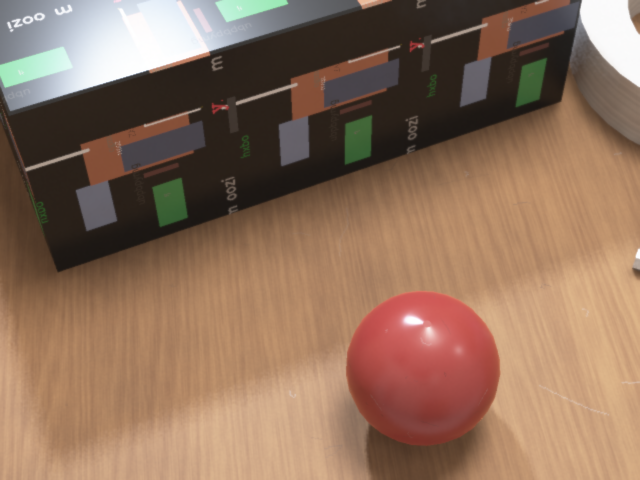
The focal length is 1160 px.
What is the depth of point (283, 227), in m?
0.384
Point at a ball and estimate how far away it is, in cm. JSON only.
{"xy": [423, 368], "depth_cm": 30.2}
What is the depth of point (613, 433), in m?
0.334
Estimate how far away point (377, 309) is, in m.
0.320
